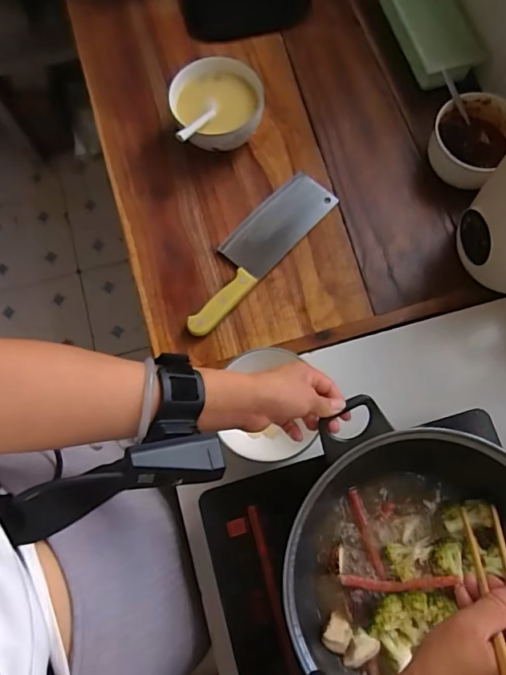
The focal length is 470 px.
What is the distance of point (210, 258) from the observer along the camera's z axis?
684mm

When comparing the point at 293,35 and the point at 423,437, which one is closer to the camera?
the point at 423,437

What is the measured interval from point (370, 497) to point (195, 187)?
0.499 meters

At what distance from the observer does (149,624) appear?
1.307ft

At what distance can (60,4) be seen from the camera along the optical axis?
1.219 meters

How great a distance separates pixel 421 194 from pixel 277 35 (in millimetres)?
361

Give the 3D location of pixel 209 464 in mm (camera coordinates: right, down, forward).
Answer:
(-31, 95, 348)

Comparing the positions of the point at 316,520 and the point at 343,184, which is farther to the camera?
the point at 343,184

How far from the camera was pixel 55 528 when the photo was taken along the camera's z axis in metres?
0.350

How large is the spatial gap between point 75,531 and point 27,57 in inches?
55.32

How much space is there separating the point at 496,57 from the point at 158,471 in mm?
752

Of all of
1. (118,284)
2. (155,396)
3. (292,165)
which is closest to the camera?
(155,396)

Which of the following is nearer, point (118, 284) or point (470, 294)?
point (470, 294)

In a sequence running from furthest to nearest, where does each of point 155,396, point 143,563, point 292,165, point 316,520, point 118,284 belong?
point 118,284 > point 292,165 > point 316,520 > point 143,563 > point 155,396

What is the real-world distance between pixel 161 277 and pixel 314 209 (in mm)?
244

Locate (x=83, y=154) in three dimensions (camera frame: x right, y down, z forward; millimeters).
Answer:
(-556, -606, 1656)

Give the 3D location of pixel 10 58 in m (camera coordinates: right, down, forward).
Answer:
(-0.639, -0.742, 1.353)

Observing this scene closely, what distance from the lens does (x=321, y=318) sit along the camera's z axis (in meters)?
0.641

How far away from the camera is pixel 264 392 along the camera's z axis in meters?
0.393

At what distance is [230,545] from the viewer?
1.663 feet

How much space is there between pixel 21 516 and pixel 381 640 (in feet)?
1.154

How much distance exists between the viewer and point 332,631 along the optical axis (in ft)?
1.444

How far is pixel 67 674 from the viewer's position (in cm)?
31.1
